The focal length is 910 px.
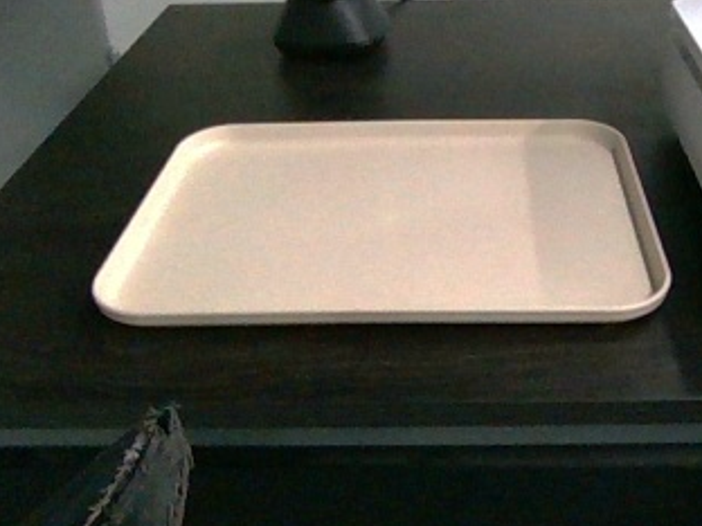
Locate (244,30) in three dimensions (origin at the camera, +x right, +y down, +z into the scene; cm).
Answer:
(-9.7, -21.7, 84.9)

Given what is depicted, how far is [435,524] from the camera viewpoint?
0.448 meters

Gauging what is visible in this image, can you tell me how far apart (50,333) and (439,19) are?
1.651 ft

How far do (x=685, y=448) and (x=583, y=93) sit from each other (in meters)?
0.346

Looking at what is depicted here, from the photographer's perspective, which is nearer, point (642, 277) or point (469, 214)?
point (642, 277)

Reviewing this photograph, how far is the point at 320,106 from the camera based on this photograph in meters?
0.701

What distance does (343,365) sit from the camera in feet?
1.460

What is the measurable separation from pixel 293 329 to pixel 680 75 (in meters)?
0.300

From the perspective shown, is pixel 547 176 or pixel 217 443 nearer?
pixel 217 443

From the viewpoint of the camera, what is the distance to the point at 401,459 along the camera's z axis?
1.424 ft

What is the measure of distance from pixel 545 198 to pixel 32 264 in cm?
30.4

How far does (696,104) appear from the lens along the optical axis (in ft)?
1.714

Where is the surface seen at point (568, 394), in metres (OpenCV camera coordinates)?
(0.100, 0.060, 0.410)

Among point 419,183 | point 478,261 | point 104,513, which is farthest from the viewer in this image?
point 419,183

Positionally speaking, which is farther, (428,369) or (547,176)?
(547,176)

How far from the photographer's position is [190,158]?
24.78 inches

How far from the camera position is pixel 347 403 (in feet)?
1.390

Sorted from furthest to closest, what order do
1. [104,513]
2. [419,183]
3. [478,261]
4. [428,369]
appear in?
[419,183] > [478,261] > [428,369] > [104,513]

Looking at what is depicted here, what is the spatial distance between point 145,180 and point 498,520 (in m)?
0.331

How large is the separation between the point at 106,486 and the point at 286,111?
2.048ft

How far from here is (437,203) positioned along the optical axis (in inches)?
21.94

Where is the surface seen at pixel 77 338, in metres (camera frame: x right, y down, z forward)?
(-0.138, 0.038, 0.486)

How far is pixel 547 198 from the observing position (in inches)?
21.61
